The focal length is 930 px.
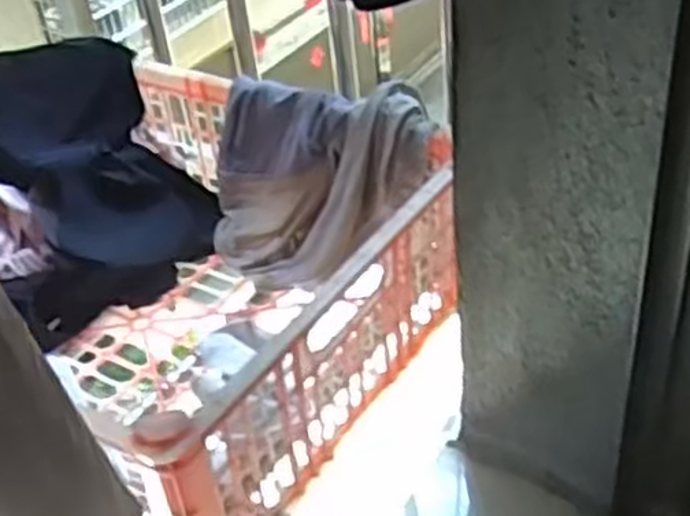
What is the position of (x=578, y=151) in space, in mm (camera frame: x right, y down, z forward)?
(110, -50, 438)

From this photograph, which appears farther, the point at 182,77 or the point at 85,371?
the point at 182,77

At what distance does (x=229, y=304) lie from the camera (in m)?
0.792

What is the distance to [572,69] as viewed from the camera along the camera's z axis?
0.415 metres

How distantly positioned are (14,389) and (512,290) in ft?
1.004

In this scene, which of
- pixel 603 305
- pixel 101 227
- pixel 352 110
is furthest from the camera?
pixel 101 227

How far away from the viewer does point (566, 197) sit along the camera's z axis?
457 millimetres

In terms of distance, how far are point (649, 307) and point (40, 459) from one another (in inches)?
11.20

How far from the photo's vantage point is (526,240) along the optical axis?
1.611 feet

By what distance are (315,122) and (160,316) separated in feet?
0.677

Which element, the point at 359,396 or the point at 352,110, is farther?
the point at 352,110

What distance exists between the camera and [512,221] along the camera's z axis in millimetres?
490

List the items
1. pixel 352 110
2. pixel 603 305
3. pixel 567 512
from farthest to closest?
pixel 352 110 → pixel 567 512 → pixel 603 305

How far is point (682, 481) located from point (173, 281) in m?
0.464

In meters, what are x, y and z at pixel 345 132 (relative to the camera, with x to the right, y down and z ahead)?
(0.001, -0.101, 0.751)

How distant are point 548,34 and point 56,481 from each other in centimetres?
27.5

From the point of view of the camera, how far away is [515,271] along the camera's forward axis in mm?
508

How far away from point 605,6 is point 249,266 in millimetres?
457

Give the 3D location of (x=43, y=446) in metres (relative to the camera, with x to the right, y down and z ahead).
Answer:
(-0.094, 0.059, 0.294)

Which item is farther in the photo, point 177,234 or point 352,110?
point 177,234

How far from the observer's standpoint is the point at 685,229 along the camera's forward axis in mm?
410

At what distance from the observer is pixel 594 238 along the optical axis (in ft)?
1.509

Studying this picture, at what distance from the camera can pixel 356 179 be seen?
0.748 meters
